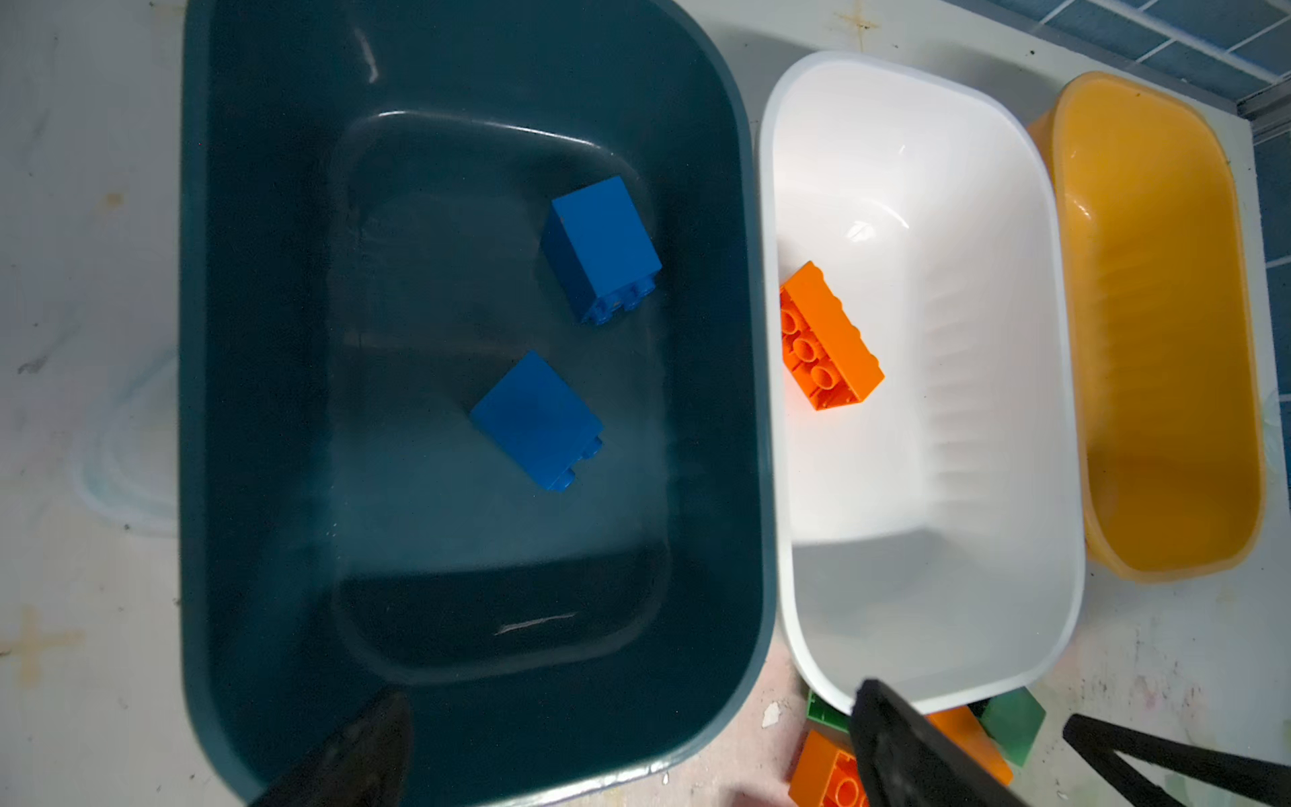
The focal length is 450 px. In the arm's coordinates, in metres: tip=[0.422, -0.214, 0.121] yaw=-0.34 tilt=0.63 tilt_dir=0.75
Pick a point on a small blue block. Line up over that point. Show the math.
Small blue block: pixel (531, 413)
Where the gripper would land: (543, 589)
Offset right in the image ≈ -0.010 m
Offset up in the image ≈ 0.065 m
Image right, in the arm's axes = (cos(yaw), sin(yaw)) = (cos(-0.34), sin(-0.34)) = (0.943, -0.333)
Image up, in the arm's axes = (-sin(yaw), cos(yaw)) = (0.333, 0.943)
Move = offset right × image right + offset up × image up = -0.010 × (0.943, -0.333) + 0.065 × (0.333, 0.943) = (0.012, 0.065) m
Target = tip + move = (0.422, -0.214) + (0.012, 0.065) = (0.434, -0.149) m
Length of the move = √(0.012² + 0.065²) = 0.066 m
Lined up already (within 0.02 m)? 0.066 ≥ 0.02, so no
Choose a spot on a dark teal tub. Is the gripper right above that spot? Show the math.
Dark teal tub: pixel (392, 127)
Where the gripper would land: (543, 589)
Offset right in the image ≈ -0.064 m
Offset up in the image ≈ 0.175 m
Image right, in the arm's axes = (cos(yaw), sin(yaw)) = (cos(-0.34), sin(-0.34)) = (0.943, -0.333)
Image up, in the arm's axes = (-sin(yaw), cos(yaw)) = (0.333, 0.943)
Move = offset right × image right + offset up × image up = -0.064 × (0.943, -0.333) + 0.175 × (0.333, 0.943) = (-0.002, 0.186) m
Target = tip + move = (0.422, -0.214) + (-0.002, 0.186) = (0.420, -0.028) m
Length of the move = √((-0.002)² + 0.186²) = 0.186 m
Lined up (within 0.02 m)? 0.186 ≥ 0.02, so no
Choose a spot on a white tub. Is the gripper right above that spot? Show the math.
White tub: pixel (930, 480)
Where the gripper would land: (543, 589)
Offset right in the image ≈ 0.217 m
Offset up in the image ≈ 0.042 m
Image right, in the arm's axes = (cos(yaw), sin(yaw)) = (cos(-0.34), sin(-0.34)) = (0.943, -0.333)
Image up, in the arm's axes = (-sin(yaw), cos(yaw)) = (0.333, 0.943)
Move = offset right × image right + offset up × image up = 0.217 × (0.943, -0.333) + 0.042 × (0.333, 0.943) = (0.219, -0.033) m
Target = tip + move = (0.422, -0.214) + (0.219, -0.033) = (0.641, -0.247) m
Length of the move = √(0.219² + (-0.033)²) = 0.221 m
Lined up (within 0.02 m)? 0.221 ≥ 0.02, so no
